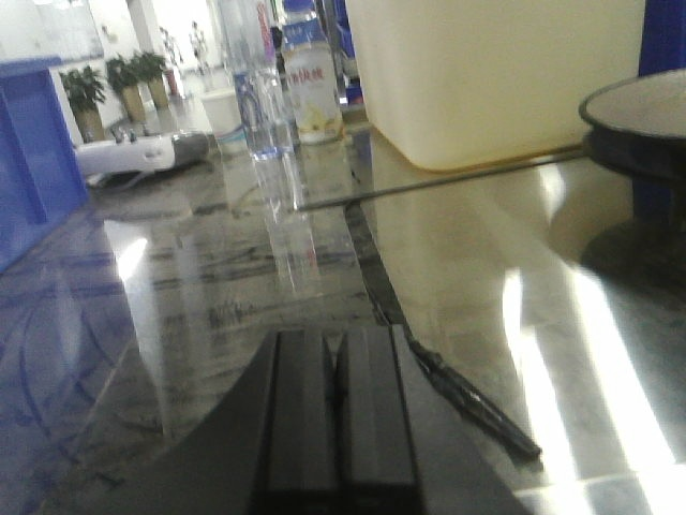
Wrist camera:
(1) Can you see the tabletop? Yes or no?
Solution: Yes
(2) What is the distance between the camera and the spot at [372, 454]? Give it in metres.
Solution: Approximately 0.075 meters
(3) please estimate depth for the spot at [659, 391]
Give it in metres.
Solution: Approximately 0.213 meters
